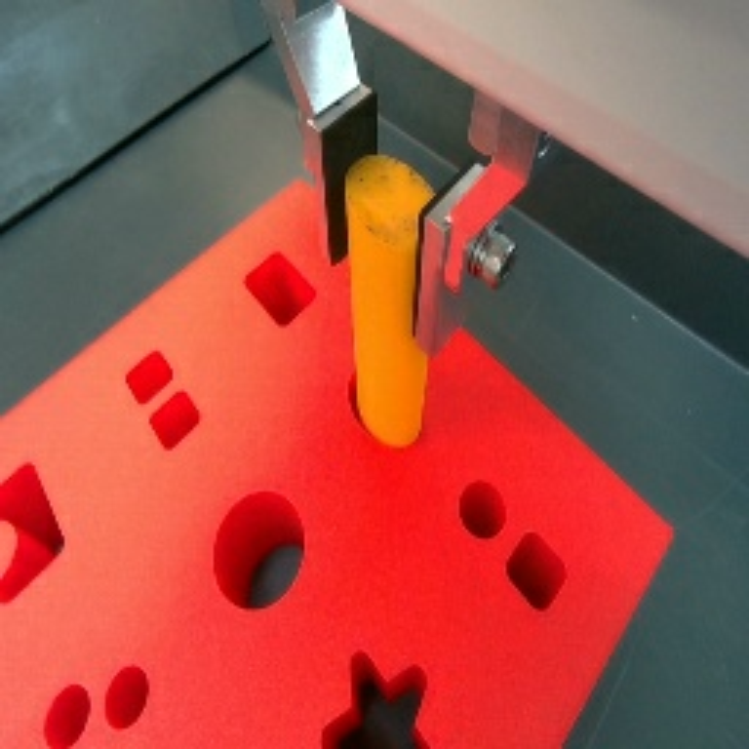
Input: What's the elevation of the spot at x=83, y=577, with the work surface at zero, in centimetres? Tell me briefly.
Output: It's 4.9 cm up.
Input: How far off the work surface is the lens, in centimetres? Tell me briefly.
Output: It's 22.4 cm up.
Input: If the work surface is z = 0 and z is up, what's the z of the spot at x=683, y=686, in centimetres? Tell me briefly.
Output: Its height is 0.0 cm.
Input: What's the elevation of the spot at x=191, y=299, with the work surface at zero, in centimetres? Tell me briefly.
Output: Its height is 4.8 cm.
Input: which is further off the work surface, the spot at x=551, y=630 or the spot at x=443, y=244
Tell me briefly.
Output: It's the spot at x=443, y=244.
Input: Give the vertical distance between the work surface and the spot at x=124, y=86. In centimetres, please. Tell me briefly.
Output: It's 2.1 cm up.
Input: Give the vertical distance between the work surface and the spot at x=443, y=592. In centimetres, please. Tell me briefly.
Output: It's 4.9 cm up.
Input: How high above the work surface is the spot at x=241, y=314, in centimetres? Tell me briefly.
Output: Its height is 4.8 cm.
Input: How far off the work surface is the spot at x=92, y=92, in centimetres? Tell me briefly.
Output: Its height is 2.6 cm.
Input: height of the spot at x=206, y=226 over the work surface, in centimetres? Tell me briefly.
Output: Its height is 0.0 cm.
